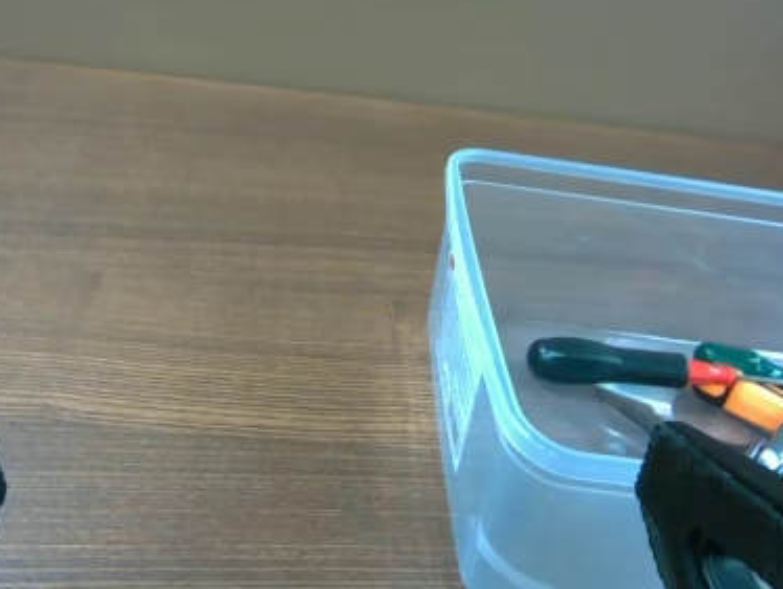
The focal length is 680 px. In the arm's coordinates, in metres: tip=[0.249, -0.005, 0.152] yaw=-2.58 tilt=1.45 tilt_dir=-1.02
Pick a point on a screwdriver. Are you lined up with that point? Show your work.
Screwdriver: at (746, 359)
Spot straight below the gripper: below the picture
Error right in the picture ≈ 0.238 m
Error up in the picture ≈ 0.192 m
Picture right, in the arm's axes = (cos(yaw), sin(yaw)) = (cos(-2.58), sin(-2.58)) = (-0.846, -0.533)
Picture up, in the arm's axes = (-sin(yaw), cos(yaw)) = (0.533, -0.846)
Move = error right * picture right + error up * picture up = 0.238 * (-0.846, -0.533) + 0.192 * (0.533, -0.846) = (-0.099, -0.289) m
New position = tip + move = (0.249, -0.005) + (-0.099, -0.289) = (0.150, -0.294) m
Distance to move = sqrt((-0.099)^2 + (-0.289)^2) = 0.305 m
Lined up (within 0.02 m)? 0.305 >= 0.02, so no
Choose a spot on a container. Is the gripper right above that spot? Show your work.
Container: at (639, 260)
Spot straight below the gripper: below the picture
Error right in the picture ≈ 0.181 m
Error up in the picture ≈ 0.225 m
Picture right, in the arm's axes = (cos(yaw), sin(yaw)) = (cos(-2.58), sin(-2.58)) = (-0.846, -0.533)
Picture up, in the arm's axes = (-sin(yaw), cos(yaw)) = (0.533, -0.846)
Move = error right * picture right + error up * picture up = 0.181 * (-0.846, -0.533) + 0.225 * (0.533, -0.846) = (-0.033, -0.287) m
New position = tip + move = (0.249, -0.005) + (-0.033, -0.287) = (0.216, -0.292) m
Distance to move = sqrt((-0.033)^2 + (-0.287)^2) = 0.289 m
Lined up (within 0.02 m)? 0.289 >= 0.02, so no
